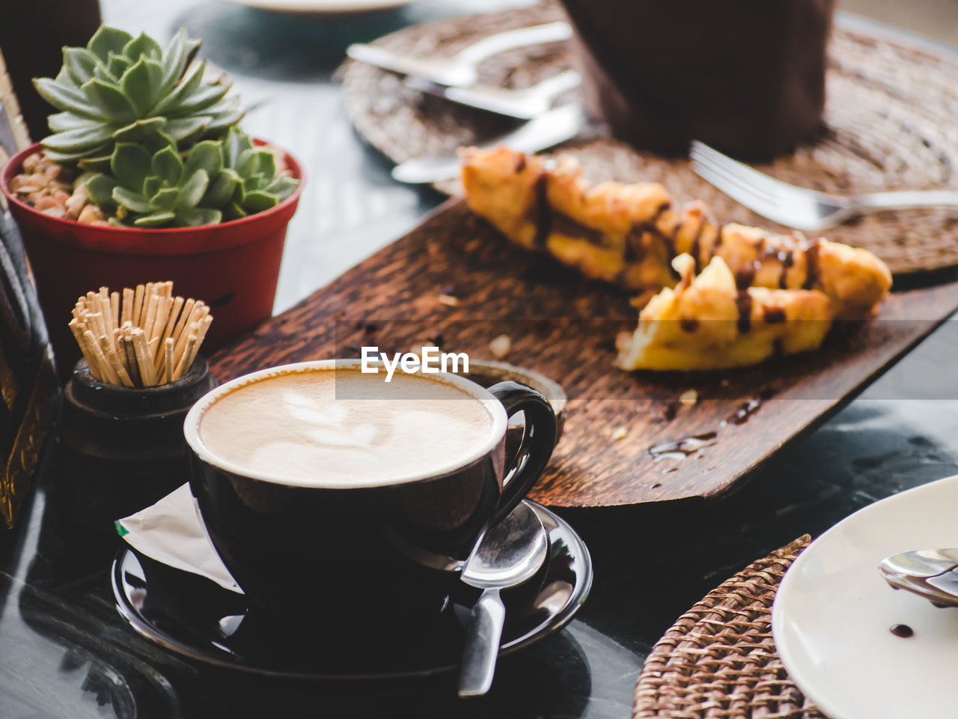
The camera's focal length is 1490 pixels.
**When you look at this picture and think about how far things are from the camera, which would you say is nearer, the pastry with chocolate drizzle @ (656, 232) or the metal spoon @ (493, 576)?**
The metal spoon.

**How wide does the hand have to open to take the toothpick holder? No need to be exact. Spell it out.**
Five centimetres.

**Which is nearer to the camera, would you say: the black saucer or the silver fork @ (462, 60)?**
The black saucer.

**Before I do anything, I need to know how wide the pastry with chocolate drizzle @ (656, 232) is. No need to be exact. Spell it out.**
Five centimetres.

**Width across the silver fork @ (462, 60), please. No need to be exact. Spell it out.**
Two centimetres.

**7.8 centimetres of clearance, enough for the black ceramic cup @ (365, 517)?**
No.

